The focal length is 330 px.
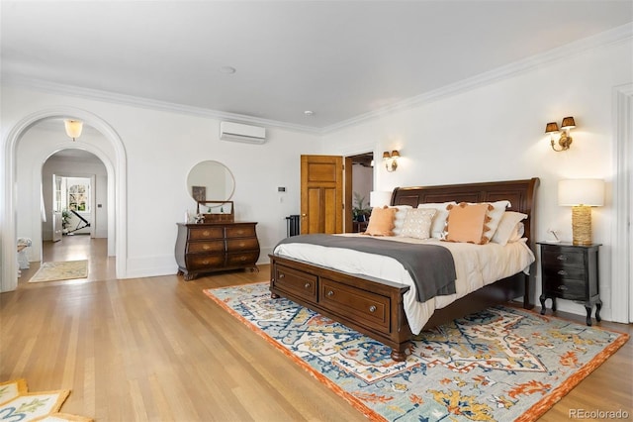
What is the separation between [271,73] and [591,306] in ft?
13.5

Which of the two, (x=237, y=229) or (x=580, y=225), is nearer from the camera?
(x=580, y=225)

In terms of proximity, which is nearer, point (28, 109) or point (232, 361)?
point (232, 361)

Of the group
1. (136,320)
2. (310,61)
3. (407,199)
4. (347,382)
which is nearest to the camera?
(347,382)

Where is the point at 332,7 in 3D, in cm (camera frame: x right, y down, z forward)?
(13, -163, 261)

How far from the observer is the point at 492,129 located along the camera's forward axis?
3.98 meters

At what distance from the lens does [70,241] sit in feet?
32.8

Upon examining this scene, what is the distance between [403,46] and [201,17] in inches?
75.1

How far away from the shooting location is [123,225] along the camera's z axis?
4.80m

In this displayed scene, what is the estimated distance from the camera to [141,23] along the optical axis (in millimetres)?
2826

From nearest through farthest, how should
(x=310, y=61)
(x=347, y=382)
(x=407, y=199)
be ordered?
(x=347, y=382), (x=310, y=61), (x=407, y=199)

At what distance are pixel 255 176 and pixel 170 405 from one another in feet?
15.3

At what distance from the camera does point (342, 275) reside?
2754mm

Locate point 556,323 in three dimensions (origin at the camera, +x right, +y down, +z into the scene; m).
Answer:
(2.21, 1.04, 3.01)

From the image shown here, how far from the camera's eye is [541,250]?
3.33m

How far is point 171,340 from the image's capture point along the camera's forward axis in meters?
2.63

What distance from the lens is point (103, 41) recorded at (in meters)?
3.13

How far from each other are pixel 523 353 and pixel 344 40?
3.06 m

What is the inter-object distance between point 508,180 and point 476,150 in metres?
0.60

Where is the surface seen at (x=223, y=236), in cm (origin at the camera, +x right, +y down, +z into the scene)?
(-148, 40, 516)

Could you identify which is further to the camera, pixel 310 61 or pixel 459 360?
pixel 310 61

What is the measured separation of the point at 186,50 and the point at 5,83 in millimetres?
2714

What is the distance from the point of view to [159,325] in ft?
9.70
